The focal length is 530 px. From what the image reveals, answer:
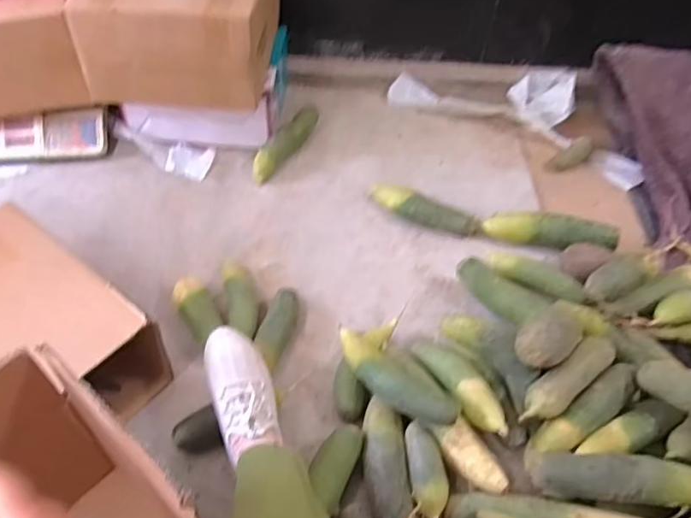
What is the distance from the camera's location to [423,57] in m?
1.521

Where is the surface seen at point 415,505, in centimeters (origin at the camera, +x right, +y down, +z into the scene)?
(9.2, 33.3, 69.4)

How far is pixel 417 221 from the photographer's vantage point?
44.80 inches

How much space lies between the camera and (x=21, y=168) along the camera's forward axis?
1.179 m

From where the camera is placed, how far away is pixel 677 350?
0.948m

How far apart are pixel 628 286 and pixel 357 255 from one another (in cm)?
46.7

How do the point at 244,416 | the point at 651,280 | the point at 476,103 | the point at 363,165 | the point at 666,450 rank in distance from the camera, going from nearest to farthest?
the point at 244,416
the point at 666,450
the point at 651,280
the point at 363,165
the point at 476,103

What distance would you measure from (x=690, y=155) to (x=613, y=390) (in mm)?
685

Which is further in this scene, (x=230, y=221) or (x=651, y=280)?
(x=230, y=221)

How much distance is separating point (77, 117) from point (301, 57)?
1.931 feet

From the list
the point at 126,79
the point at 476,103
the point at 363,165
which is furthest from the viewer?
the point at 476,103

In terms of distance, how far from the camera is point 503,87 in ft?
4.731

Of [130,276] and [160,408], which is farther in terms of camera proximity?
[130,276]

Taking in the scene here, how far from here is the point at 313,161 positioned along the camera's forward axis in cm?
125.6

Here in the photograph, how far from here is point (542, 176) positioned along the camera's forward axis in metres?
1.297

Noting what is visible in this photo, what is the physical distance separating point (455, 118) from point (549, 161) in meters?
0.244

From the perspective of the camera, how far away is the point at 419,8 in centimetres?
149.7

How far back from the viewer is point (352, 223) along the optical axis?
1.136 meters

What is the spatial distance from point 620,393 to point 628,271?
0.234 meters

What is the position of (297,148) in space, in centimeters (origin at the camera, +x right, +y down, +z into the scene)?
(-11.6, -24.1, 123.7)

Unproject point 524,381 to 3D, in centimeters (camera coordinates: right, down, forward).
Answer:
(27.1, 19.3, 83.8)

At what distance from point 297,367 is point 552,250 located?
554 mm

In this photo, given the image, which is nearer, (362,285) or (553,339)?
(553,339)
